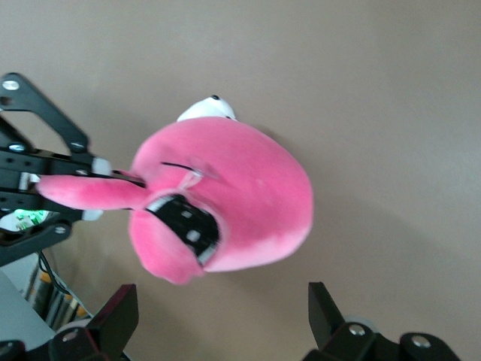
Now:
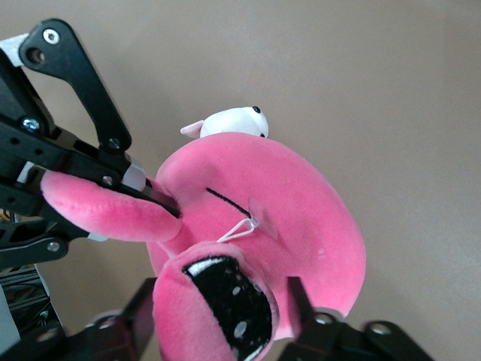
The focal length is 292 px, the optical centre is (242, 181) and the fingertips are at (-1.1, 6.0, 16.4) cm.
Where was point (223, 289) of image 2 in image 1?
[175, 214]
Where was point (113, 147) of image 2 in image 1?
[77, 147]
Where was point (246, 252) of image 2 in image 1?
[196, 193]
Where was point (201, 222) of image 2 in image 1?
[160, 186]
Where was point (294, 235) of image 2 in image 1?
[234, 174]
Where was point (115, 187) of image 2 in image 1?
[88, 175]
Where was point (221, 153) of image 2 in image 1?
[170, 135]
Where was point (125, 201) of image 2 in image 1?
[96, 181]
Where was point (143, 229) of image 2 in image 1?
[115, 196]
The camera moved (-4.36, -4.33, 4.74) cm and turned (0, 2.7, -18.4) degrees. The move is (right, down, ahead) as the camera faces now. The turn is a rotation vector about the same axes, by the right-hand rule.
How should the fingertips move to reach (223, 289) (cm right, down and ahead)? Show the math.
Same point in image 1: (175, 214)
Lens distortion: small
Without the rotation = (175, 214) rotated by (0, -2.7, 18.4) degrees = (153, 189)
Shift in y = 189 - 289 = -100 px
Pixels from centre = 189 - 181 = 8 px
Depth = (focal length * move down - pixels from centre * move ahead) / shift = (292 * (-4.33) - 8 * 4.74) / (-100) = (-1264.36 - 37.92) / (-100) = -1302.28 / (-100) = 13.0 cm
Right of the camera = (x - centre x) * depth / focal length = (223 - 242) * 13.0 / 292 = -0.8 cm
Down from the camera = (y - centre y) * depth / focal length = (289 - 181) * 13.0 / 292 = 4.8 cm
Offset = (right, down, depth) - fingertips = (-0.8, 4.8, 13.0) - (-1.1, 6.0, 16.4) = (0.3, -1.2, -3.4) cm
Would closing now pinch that exact spot? maybe
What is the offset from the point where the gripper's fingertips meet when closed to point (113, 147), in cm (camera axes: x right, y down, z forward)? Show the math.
Same point in image 1: (77, 147)
Lens distortion: small
Without the rotation = (77, 147) rotated by (0, -2.7, 18.4) degrees = (79, 92)
Shift in y = 92 - 147 = -55 px
Pixels from centre = 92 - 181 = -89 px
Depth = (focal length * move down - pixels from centre * move ahead) / shift = (292 * (-4.33) - (-89) * 4.74) / (-55) = (-1264.36 - (-421.86)) / (-55) = -842.5 / (-55) = 15.3 cm
Right of the camera = (x - centre x) * depth / focal length = (113 - 242) * 15.3 / 292 = -6.8 cm
Down from the camera = (y - centre y) * depth / focal length = (147 - 181) * 15.3 / 292 = -1.8 cm
Offset = (right, down, depth) - fingertips = (-6.8, -1.8, 15.3) - (-1.1, 6.0, 16.4) = (-5.7, -7.8, -1.1) cm
Would closing now pinch that exact spot? no
